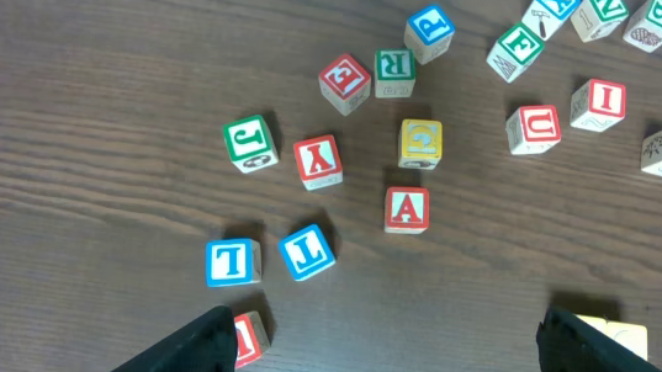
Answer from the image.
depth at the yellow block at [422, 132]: 30.2 centimeters
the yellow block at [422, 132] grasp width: 3.1 centimeters
